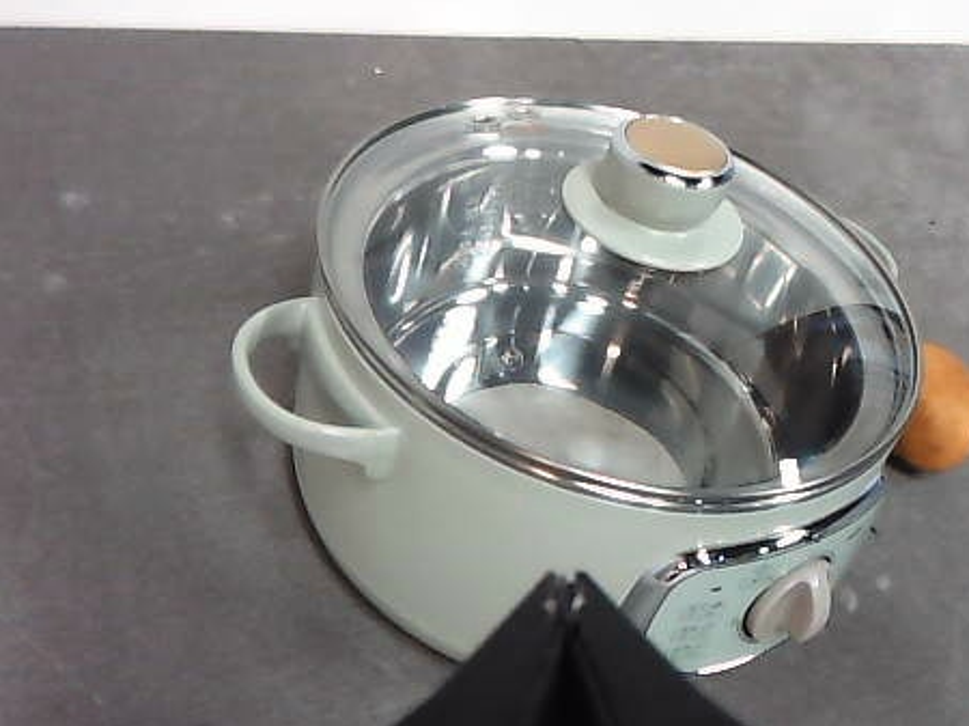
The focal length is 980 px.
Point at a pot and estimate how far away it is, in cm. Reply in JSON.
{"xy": [509, 515], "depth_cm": 31.3}
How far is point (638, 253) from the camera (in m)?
0.343
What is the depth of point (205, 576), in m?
0.404
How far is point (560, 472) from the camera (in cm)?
30.1
